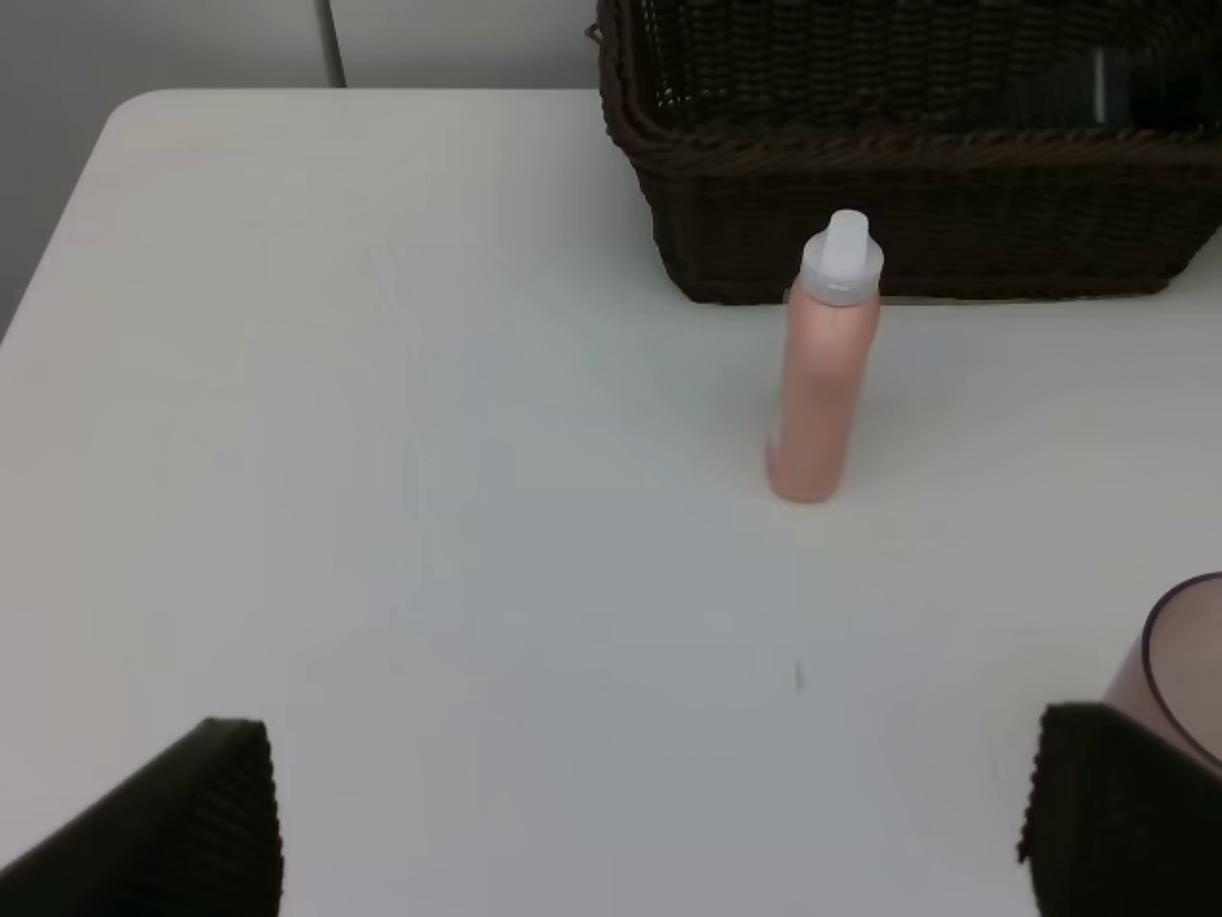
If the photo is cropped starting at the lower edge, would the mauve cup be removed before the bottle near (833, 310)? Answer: yes
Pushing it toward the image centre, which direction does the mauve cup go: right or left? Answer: left
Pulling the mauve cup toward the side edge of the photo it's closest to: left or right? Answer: right
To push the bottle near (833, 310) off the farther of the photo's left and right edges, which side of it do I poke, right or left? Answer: right
